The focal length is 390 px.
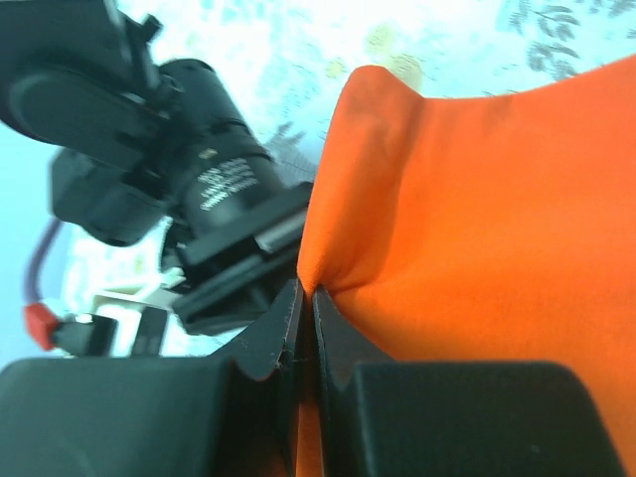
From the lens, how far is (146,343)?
0.21m

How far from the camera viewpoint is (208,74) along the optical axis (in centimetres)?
22.0

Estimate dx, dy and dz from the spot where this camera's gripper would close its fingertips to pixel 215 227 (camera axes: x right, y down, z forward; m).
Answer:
(-0.045, -0.025, 0.040)

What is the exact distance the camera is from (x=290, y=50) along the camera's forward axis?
328mm

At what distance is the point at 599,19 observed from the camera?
0.19 metres

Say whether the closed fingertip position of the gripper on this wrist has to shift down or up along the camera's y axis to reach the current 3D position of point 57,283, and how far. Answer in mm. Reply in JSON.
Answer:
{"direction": "down", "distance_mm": 37}

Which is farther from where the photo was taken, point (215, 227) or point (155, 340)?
point (155, 340)

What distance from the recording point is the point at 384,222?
16.2 centimetres

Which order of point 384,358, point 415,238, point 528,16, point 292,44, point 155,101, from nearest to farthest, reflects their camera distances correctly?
point 384,358 < point 415,238 < point 155,101 < point 528,16 < point 292,44

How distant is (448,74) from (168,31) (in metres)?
0.40

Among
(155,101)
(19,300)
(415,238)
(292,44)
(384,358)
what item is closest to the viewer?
(384,358)

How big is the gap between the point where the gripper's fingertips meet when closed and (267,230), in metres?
0.04

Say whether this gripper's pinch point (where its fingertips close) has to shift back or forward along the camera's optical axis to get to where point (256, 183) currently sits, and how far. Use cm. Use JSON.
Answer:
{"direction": "forward", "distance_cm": 4.6}

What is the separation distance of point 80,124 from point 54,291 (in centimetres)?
43.1

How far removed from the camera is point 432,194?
0.547 feet

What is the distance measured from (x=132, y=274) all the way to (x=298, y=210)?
0.957 feet

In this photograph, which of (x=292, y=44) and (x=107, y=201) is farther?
(x=292, y=44)

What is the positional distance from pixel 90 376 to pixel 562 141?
0.592ft

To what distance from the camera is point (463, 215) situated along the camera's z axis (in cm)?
15.9

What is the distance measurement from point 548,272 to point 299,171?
18.9 centimetres

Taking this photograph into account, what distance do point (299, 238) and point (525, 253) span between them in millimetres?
94

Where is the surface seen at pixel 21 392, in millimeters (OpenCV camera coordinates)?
(-24, 12, 32)

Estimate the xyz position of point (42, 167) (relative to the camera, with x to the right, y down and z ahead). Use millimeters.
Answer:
(-359, -100, 516)

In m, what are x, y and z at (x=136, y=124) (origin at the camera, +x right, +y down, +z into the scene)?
(-0.078, -0.053, 0.174)

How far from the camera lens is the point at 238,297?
185mm

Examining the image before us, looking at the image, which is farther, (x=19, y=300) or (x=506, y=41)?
(x=19, y=300)

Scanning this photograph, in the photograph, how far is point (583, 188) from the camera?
14.4 cm
